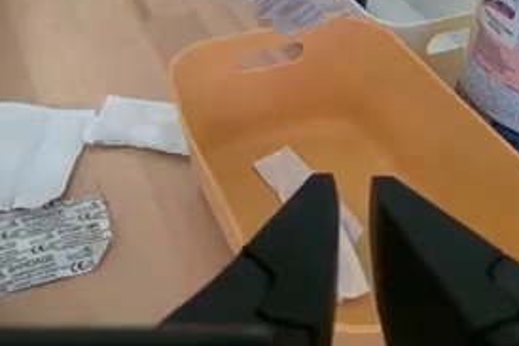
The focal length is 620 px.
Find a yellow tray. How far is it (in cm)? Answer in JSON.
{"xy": [351, 103], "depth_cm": 41.8}
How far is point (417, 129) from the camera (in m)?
0.372
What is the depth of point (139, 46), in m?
0.492
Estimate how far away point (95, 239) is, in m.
0.341
